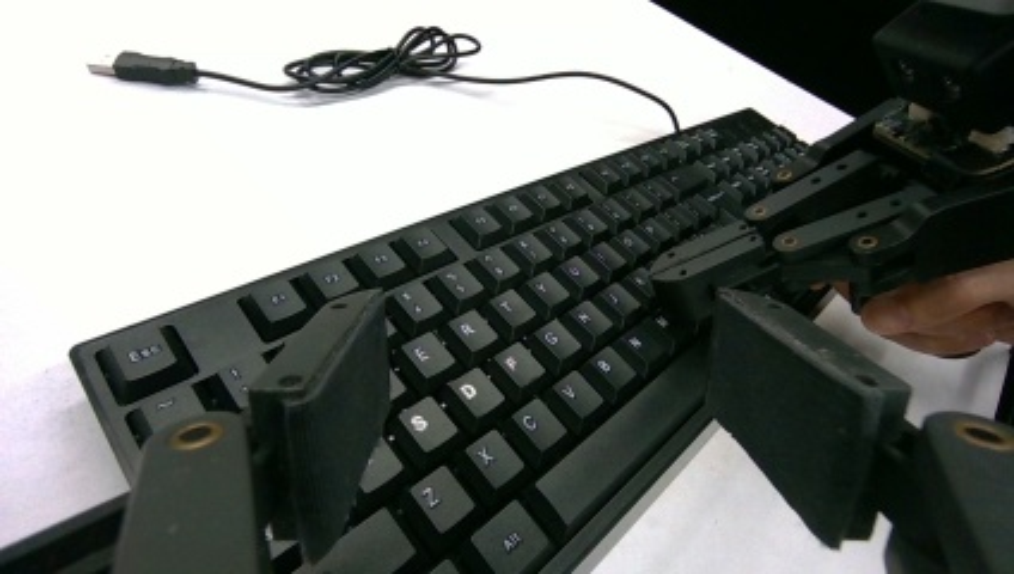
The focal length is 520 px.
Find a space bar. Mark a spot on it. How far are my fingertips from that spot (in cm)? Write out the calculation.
Where the fingertips would meet: pixel (551, 321), depth ≈ 11.4 cm
Space bar: pixel (582, 481), depth ≈ 15.0 cm
Ahead = object depth - fingertip depth = 15.0 - 11.4 = 3.6 cm
Right of the fingertips ≈ 1.2 cm
Down from the fingertips ≈ 4.9 cm
Total distance = √(ahead² + right² + down²) = √(3.6² + 1.2² + 4.9²) = 6.2 cm
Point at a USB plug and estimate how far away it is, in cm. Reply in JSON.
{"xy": [135, 65], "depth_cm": 24.9}
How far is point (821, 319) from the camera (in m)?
0.270
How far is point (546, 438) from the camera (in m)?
0.155
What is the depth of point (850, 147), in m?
0.202
